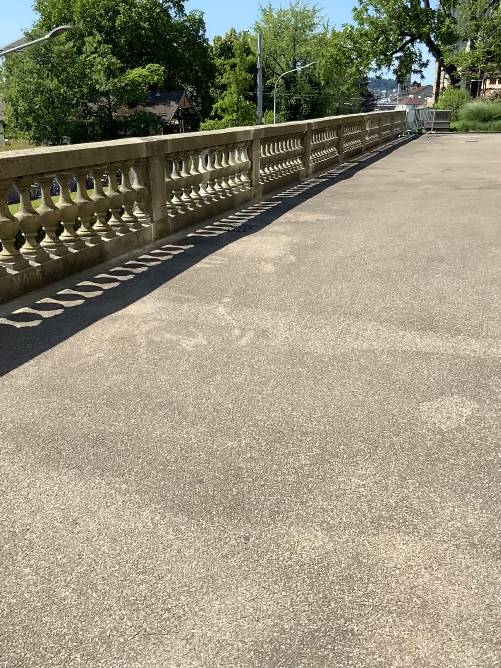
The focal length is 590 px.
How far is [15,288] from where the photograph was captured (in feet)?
15.9

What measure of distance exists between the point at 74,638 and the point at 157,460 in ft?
3.07

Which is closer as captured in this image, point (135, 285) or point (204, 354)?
point (204, 354)

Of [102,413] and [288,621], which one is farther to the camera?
[102,413]

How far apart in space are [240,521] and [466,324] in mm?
2535

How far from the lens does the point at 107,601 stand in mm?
1858

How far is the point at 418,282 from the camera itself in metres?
4.96

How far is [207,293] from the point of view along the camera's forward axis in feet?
15.6

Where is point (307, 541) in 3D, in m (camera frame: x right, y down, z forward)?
(0.20, 0.74, 2.13)

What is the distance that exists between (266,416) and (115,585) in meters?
1.24

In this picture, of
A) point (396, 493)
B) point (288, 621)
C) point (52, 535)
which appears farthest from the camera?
point (396, 493)

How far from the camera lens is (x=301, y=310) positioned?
4.38 m

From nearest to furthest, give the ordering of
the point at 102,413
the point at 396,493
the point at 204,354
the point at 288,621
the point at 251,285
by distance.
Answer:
the point at 288,621 < the point at 396,493 < the point at 102,413 < the point at 204,354 < the point at 251,285

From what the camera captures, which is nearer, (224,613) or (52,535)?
(224,613)

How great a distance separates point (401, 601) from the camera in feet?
6.13

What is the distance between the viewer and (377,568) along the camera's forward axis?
2.00 m

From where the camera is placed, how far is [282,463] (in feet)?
8.48

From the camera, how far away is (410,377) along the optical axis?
337cm

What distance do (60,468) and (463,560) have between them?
1.63m

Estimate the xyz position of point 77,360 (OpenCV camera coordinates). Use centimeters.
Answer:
(-105, 16, 358)

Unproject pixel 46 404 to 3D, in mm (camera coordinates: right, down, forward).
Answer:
(-1052, 366, 3058)

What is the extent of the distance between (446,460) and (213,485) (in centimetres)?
103

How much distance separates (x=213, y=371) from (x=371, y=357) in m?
0.98
